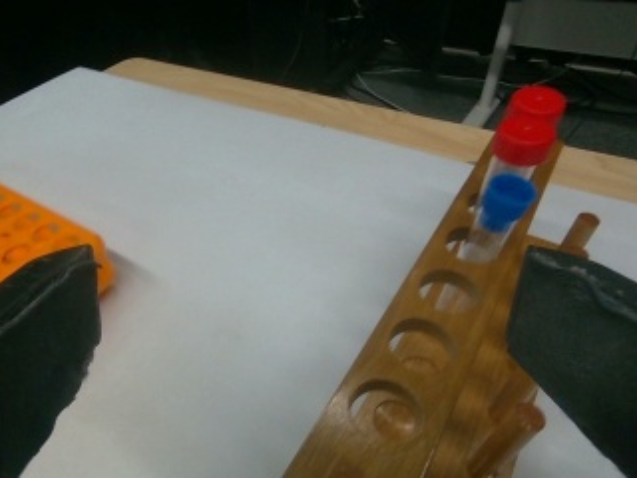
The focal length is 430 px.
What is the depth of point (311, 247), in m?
0.317
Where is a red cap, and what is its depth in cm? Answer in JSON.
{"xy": [524, 138], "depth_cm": 16.7}
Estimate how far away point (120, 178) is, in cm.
40.7
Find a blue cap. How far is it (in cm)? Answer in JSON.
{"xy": [508, 194], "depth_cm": 15.8}
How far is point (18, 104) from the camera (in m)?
0.550
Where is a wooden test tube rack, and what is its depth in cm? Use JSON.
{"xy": [432, 413], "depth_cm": 13.8}
